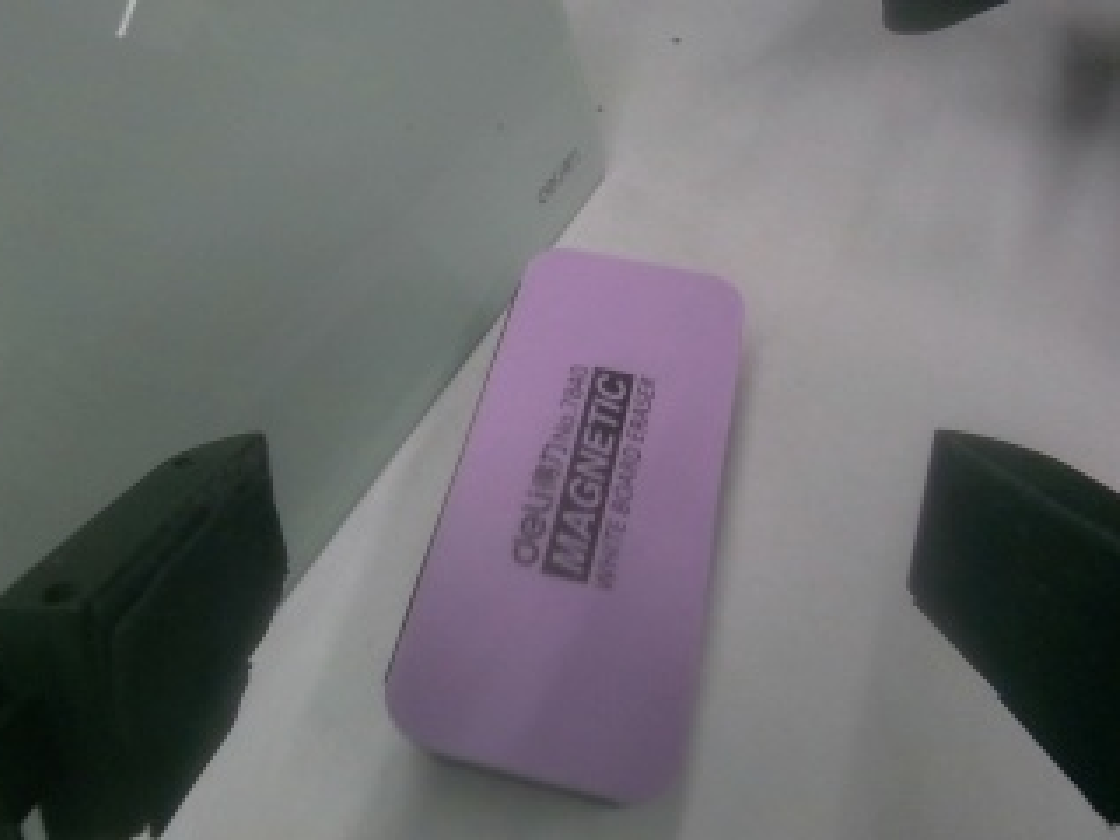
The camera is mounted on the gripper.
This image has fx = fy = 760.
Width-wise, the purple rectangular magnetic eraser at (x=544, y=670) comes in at 5 cm.
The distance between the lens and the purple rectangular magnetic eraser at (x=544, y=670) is 13 cm.
